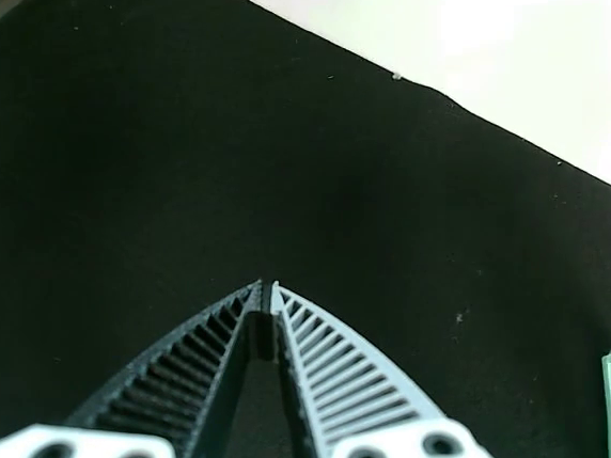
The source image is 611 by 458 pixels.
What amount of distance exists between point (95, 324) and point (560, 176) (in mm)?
402

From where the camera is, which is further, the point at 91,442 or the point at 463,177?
the point at 463,177

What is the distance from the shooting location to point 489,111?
18.00 inches

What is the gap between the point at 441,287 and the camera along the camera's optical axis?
38.6cm

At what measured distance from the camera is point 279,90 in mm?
425

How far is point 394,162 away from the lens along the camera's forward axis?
0.418 m

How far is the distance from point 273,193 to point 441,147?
0.156 metres

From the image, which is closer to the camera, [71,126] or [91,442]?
[91,442]

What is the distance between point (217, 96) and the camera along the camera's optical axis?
0.414 meters

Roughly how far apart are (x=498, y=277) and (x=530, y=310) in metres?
0.035

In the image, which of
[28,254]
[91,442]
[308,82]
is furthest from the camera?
[308,82]

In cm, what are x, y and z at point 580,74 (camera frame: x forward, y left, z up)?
(42.7, -24.0, 13.5)

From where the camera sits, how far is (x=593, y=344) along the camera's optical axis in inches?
15.36

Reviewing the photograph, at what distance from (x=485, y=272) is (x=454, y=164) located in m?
0.097

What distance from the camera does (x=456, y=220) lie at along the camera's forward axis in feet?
1.337

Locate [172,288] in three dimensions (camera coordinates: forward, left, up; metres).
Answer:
(0.356, 0.098, -0.044)

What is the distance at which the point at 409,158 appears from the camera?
16.57 inches

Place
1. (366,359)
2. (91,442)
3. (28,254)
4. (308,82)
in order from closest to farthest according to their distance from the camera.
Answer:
(91,442), (366,359), (28,254), (308,82)

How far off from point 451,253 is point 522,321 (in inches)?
2.96

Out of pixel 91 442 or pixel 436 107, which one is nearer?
pixel 91 442

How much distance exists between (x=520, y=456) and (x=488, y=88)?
1.008ft

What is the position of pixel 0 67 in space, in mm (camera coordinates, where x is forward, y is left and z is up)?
(393, 250, 132)

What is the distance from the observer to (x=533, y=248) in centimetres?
41.0
